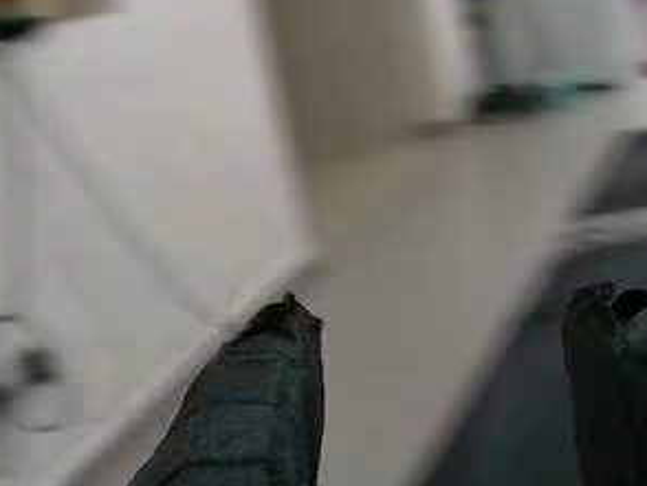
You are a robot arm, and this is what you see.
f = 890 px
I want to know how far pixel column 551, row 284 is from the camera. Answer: Close to 19.9in.
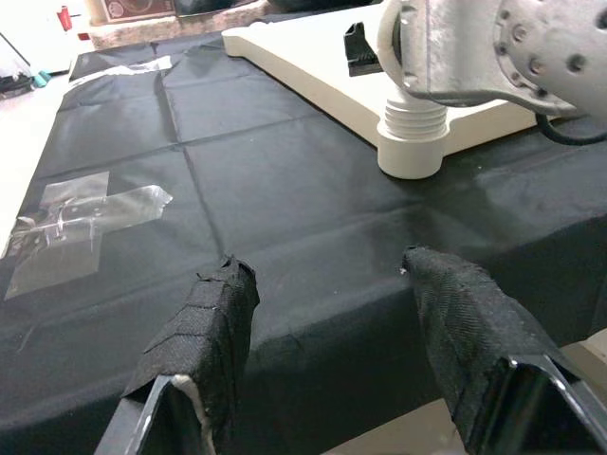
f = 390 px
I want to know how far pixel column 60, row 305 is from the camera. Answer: Close to 9.2in.
